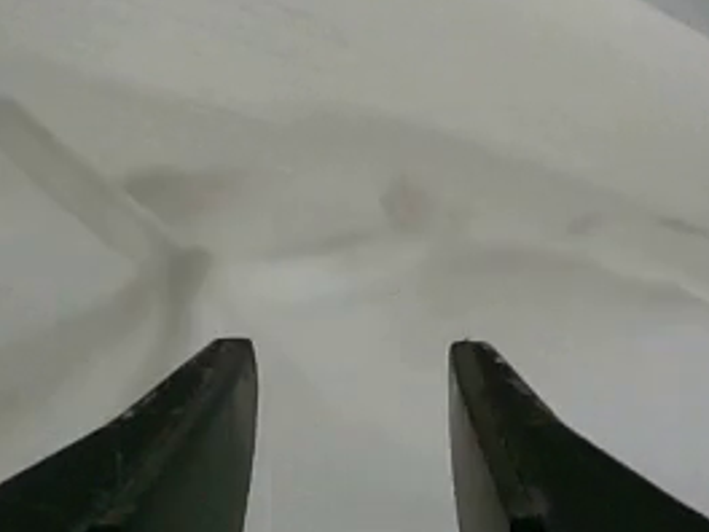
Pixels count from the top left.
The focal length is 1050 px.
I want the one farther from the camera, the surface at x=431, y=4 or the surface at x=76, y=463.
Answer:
the surface at x=431, y=4
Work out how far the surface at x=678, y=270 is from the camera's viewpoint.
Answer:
383 mm
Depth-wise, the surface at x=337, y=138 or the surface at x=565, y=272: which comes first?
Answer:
the surface at x=337, y=138
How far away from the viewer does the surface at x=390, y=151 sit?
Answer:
314 mm
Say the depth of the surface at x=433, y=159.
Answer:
323 mm
